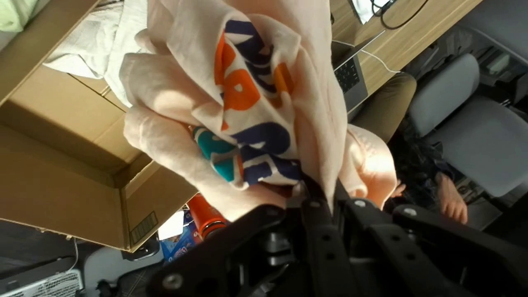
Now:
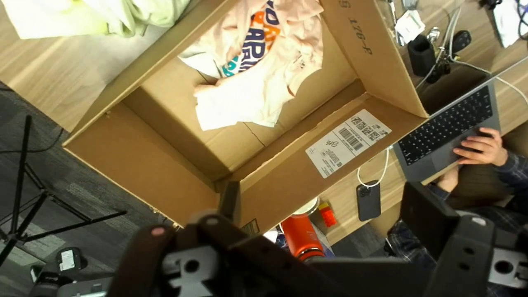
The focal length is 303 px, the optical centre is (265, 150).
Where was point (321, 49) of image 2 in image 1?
[197, 40]
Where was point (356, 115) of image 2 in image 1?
hidden
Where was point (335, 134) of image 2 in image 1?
hidden
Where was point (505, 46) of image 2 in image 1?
[363, 22]
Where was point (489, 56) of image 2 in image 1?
[351, 31]
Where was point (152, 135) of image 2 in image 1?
[28, 145]
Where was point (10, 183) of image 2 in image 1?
out of view
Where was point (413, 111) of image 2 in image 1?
hidden
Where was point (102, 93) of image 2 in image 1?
out of view
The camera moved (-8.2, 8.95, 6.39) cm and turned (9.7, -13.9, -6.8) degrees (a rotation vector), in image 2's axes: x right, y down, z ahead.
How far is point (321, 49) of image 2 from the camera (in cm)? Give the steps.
In image 1: (197, 40)
Lens distortion: small
Without the rotation = (197, 40) rotated by (-9.7, 13.9, 6.8) degrees = (283, 94)
Shift in y = 94 − 49 = 45 px
Pixels from centre = 94 − 150 = -56 px
Depth = (focal length × move down − pixels from centre × move ahead) / shift = (303 × 8.95 − (-56) × 6.39) / 45 = (2711.85 − (-357.84)) / 45 = 3069.69 / 45 = 68.2 cm
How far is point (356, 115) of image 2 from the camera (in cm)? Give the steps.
In image 1: hidden, so can't triangulate
Depth ≈ 63.7 cm
